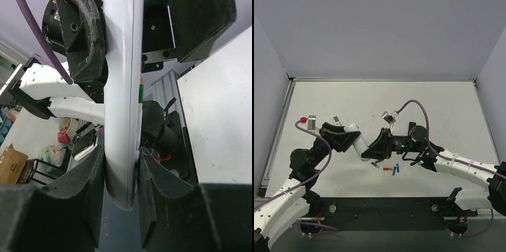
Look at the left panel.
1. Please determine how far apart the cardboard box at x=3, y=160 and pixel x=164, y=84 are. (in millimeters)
Just about 1843 millimeters.
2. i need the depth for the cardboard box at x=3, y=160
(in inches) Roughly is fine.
Maybe 76 inches.
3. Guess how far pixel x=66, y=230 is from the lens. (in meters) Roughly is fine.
Close to 0.06 meters.
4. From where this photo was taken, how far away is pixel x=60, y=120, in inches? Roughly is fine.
Approximately 115 inches.
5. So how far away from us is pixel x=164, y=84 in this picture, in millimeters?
Roughly 678 millimeters.
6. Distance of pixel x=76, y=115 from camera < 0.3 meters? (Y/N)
N
